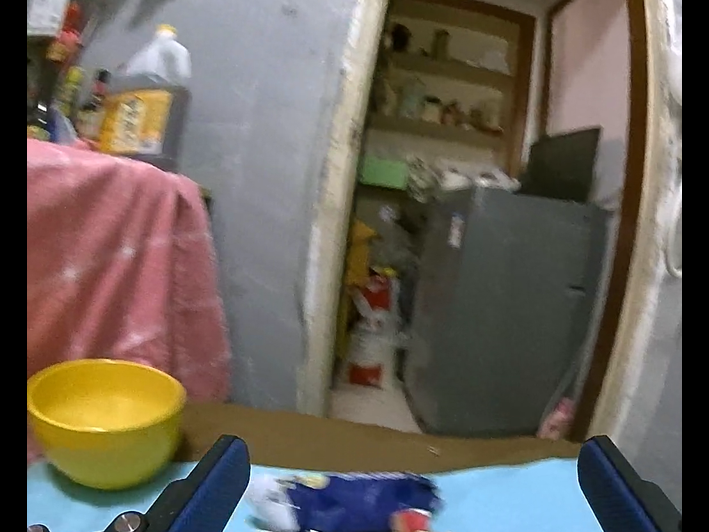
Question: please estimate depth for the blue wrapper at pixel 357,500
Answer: 0.219 metres

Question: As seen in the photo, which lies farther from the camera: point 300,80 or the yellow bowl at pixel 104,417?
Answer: point 300,80

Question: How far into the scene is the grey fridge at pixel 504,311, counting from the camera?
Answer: 1.097 metres

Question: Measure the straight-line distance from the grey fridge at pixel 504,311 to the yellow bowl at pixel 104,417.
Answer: 1.058 metres

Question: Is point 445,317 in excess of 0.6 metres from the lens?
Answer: yep

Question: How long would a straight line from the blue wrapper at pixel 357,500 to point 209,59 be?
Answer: 0.781 metres

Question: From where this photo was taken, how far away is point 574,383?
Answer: 1.082 metres

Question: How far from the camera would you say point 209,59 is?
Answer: 0.668 metres

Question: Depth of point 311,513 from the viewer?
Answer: 0.206 metres

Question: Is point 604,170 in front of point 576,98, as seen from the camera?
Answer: yep

